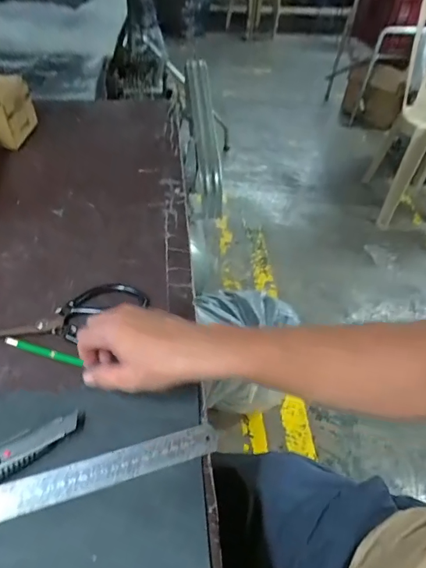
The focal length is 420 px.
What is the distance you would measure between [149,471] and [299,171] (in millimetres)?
2432

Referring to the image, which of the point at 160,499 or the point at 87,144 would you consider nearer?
the point at 160,499

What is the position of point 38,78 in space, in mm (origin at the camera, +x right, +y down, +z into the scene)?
(-413, -474, 1061)

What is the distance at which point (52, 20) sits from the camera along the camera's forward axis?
41.78 inches

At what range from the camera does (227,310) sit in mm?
1423

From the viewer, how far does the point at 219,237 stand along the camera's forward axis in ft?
6.628

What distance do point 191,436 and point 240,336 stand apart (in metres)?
0.113

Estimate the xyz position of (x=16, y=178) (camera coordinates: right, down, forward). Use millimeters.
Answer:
(-336, -174, 741)

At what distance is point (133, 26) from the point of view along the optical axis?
94.90 inches

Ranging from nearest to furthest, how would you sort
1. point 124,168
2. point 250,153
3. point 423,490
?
point 124,168 → point 423,490 → point 250,153

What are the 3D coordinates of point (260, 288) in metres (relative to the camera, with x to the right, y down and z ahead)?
(0.198, 0.028, 1.801)

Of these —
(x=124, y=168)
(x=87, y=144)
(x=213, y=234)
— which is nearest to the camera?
(x=124, y=168)

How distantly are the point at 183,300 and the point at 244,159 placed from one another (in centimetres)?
226.9

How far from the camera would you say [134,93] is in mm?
1507

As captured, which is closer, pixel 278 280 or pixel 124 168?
pixel 124 168

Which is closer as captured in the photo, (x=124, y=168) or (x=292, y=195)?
(x=124, y=168)

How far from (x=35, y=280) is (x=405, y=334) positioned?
47.0 centimetres

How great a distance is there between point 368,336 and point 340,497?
21.1cm

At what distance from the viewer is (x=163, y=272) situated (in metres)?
0.599

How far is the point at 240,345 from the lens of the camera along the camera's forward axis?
0.381 meters

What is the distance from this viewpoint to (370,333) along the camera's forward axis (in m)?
0.383

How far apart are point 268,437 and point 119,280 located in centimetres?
87.1

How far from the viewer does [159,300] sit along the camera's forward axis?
1.867 feet
